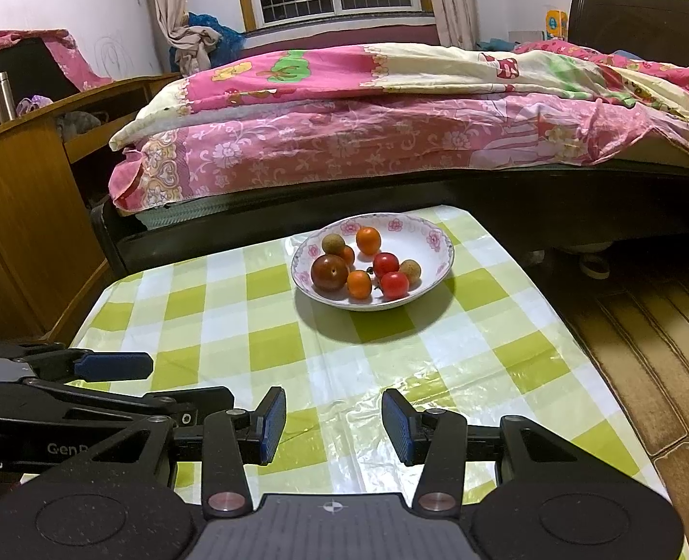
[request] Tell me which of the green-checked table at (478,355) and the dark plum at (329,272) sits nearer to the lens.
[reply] the green-checked table
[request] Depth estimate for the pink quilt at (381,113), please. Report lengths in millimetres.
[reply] 465 millimetres
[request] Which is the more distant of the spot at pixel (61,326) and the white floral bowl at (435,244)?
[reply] the spot at pixel (61,326)
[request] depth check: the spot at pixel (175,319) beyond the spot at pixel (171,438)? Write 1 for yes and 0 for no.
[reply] 1
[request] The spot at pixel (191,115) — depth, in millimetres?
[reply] 479 millimetres
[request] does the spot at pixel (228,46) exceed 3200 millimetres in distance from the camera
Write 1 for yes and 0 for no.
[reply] 0
